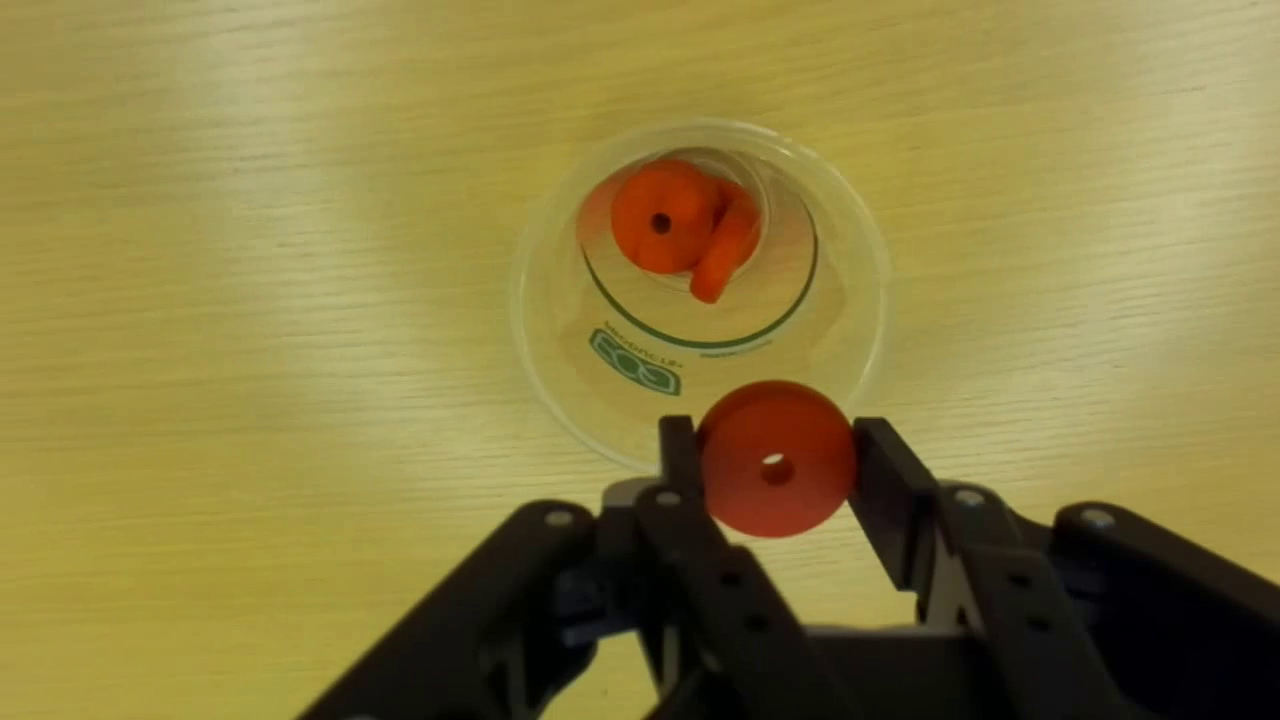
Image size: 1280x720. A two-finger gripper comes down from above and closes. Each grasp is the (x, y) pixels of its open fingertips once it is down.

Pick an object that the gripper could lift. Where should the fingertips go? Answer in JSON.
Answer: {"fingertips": [[612, 111], [737, 304]]}

